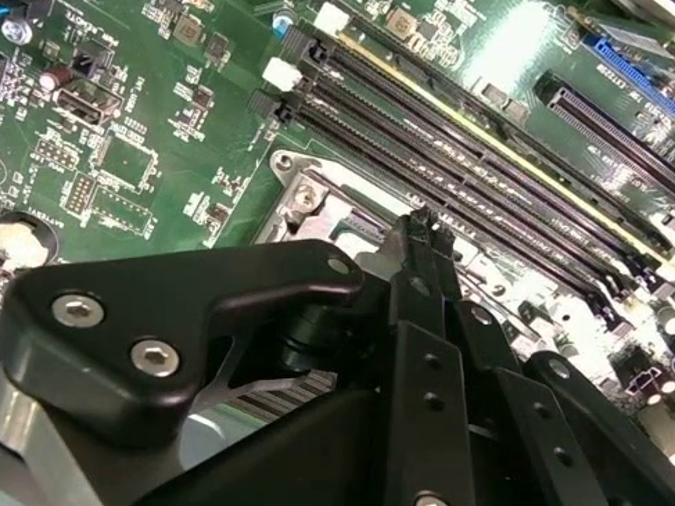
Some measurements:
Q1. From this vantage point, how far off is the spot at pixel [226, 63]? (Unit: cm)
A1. About 17.5 cm

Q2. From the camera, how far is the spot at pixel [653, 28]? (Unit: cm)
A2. About 10.6 cm

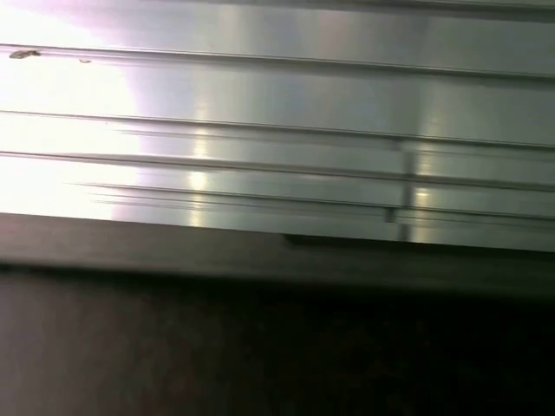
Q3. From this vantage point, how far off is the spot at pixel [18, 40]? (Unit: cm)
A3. About 20.8 cm

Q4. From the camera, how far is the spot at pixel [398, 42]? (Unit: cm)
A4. About 19.7 cm

